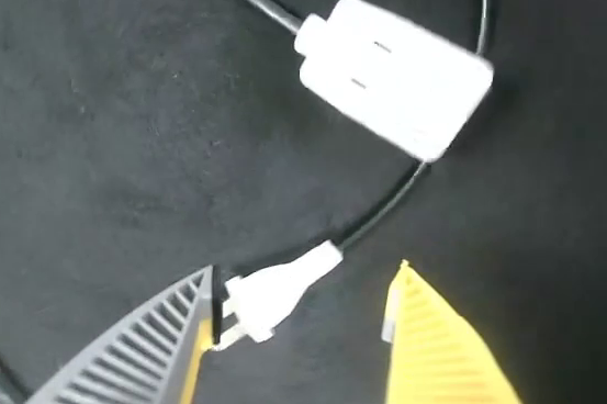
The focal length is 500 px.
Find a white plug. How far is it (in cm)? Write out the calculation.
Pixel: (263, 298)
Opposite edges: (265, 268), (285, 319)
Size in pixels = √((285 − 265)² + (319 − 268)²) = 55 px
Real size ≈ 1.9 cm
Depth = focal length × real size ÷ size in pixels = 500 × 1.9 ÷ 55 = 17.3 cm
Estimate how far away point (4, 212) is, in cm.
19.8
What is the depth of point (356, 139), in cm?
17.2
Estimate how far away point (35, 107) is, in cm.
18.8
